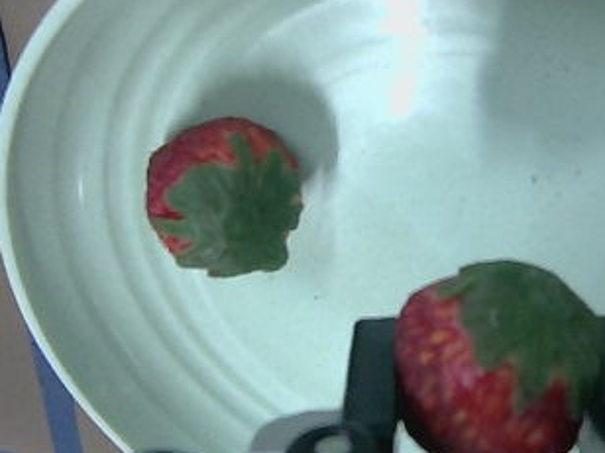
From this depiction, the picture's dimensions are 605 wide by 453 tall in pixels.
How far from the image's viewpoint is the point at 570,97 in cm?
16.3

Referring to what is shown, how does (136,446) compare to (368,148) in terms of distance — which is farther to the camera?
(136,446)

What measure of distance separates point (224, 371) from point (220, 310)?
19 mm

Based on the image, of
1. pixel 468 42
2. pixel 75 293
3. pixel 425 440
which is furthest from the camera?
pixel 75 293

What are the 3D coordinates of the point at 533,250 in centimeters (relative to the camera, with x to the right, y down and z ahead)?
(4.8, 0.5, 18.9)

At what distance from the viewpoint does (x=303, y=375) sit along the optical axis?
0.768 ft

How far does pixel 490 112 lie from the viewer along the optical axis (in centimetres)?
17.0

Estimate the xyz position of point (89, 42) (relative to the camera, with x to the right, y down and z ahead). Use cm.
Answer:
(-3.8, -3.3, 16.8)

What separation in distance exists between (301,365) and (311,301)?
0.074 feet

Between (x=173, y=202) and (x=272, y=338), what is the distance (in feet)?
0.208

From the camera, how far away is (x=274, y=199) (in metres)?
0.177

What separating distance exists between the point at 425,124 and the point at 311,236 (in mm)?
41

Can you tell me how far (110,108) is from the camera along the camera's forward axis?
186 mm

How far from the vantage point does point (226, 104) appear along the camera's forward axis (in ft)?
0.609

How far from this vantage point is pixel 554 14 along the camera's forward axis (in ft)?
0.496

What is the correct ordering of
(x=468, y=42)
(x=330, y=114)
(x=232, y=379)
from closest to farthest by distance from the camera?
1. (x=468, y=42)
2. (x=330, y=114)
3. (x=232, y=379)

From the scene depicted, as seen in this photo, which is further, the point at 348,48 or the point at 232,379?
the point at 232,379

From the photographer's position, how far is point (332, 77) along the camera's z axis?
175 millimetres

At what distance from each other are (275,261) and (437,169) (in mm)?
37

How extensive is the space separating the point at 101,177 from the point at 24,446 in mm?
139

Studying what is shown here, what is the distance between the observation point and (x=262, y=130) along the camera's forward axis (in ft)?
0.597

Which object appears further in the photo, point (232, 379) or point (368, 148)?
point (232, 379)

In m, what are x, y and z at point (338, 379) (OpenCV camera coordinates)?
(0.009, 0.038, 0.231)
